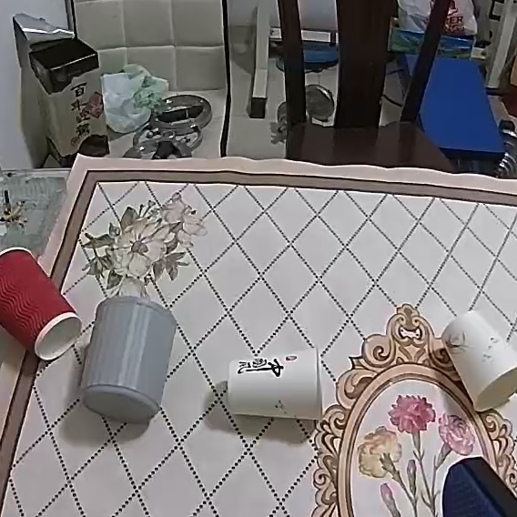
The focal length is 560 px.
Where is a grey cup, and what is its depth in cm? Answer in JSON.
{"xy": [126, 363], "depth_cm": 50.8}
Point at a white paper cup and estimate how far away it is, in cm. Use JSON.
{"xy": [491, 368], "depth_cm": 49.0}
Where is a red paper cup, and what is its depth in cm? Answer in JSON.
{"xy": [15, 293], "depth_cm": 56.3}
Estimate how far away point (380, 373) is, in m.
0.563
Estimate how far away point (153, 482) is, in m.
0.508
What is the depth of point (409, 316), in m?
0.603
